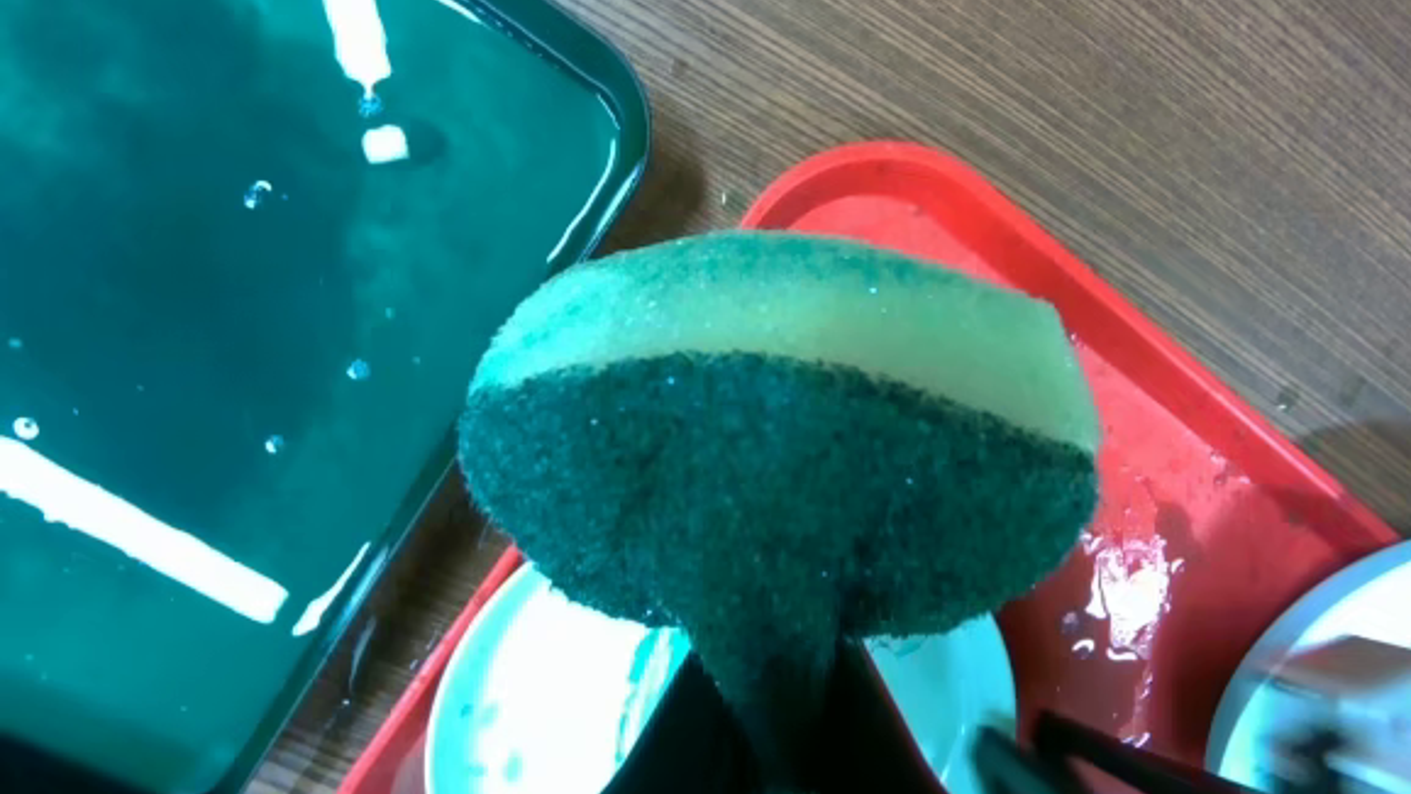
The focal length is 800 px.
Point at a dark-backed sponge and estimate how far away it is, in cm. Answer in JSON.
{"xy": [777, 423], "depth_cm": 6.5}
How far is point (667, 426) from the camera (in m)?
0.067
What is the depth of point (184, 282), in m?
0.215
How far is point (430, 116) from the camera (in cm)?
21.7
